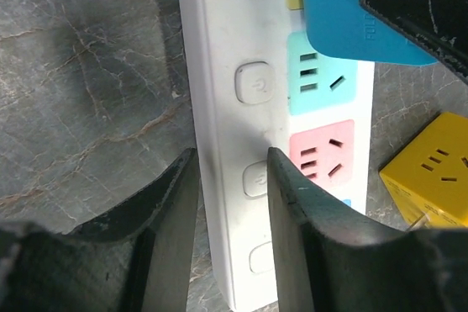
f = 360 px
Shifting the gripper to the camera's right: is that moving closer to the yellow cube @ 466,177? yes
Flicking between left and right images of a stereo camera here, which would appear to jump less: the white power strip or the yellow cube @ 466,177? the yellow cube
With +z pointing forward from the camera, does the white power strip have the lesser z coordinate compared with the yellow cube @ 466,177? yes
Starting at the white power strip and applying the offset to the yellow cube @ 466,177 twice, on which side of the yellow cube @ 466,177 do you land, left or right? right
